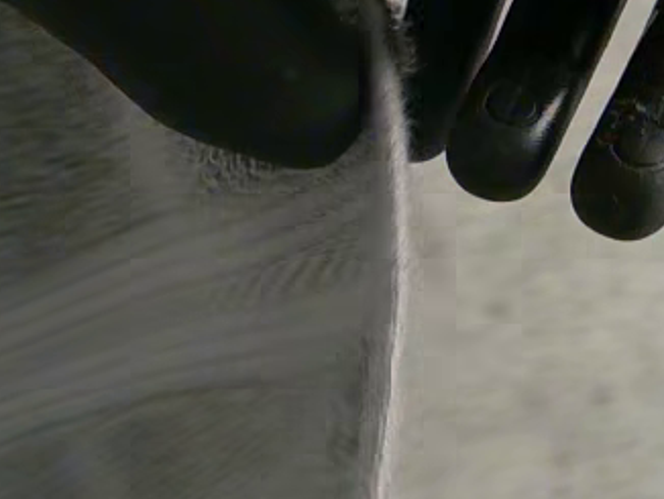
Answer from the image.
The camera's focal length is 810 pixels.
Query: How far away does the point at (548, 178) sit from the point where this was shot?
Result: 60.9 centimeters
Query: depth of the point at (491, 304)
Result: 59.6 centimeters
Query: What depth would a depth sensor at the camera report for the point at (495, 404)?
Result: 59.2 centimeters
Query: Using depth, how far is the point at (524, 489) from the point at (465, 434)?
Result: 6.1 centimeters
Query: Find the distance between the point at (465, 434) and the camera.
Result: 58.8 centimeters
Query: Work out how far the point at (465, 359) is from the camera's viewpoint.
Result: 59.1 centimeters
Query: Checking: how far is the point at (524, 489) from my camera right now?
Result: 59.1 centimeters
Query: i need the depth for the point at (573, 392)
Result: 60.0 centimeters
